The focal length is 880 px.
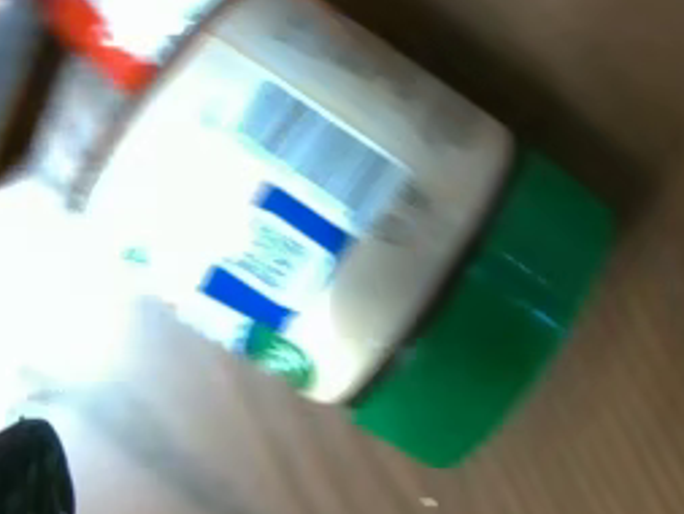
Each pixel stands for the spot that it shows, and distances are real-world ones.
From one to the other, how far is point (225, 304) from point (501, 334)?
0.048 m

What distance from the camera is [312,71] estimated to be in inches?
5.97

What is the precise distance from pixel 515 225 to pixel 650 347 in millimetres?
85

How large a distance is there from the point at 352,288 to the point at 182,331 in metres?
0.084

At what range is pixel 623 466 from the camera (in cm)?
22.2

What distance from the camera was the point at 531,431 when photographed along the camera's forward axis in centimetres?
22.3

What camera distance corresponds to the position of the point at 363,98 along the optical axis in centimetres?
15.1

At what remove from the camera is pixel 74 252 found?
0.734 ft

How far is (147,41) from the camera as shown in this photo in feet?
0.662

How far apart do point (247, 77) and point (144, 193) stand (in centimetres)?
2.6

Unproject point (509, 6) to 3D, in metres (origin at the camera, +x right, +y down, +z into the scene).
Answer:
(0.040, -0.059, 0.202)

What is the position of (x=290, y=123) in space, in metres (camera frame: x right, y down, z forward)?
(-0.008, -0.023, 0.150)

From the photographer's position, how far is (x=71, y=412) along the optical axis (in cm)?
23.2

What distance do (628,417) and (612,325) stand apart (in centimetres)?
2.5

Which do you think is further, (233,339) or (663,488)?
(663,488)

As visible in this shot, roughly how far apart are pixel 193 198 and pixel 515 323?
5.9cm

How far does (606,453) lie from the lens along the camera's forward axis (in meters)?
0.222

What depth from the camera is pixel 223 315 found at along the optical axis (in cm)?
15.9

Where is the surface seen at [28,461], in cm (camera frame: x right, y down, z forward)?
(-3.1, 2.0, 9.8)

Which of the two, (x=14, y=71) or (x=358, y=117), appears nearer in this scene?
(x=358, y=117)

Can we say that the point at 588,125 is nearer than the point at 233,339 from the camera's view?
No
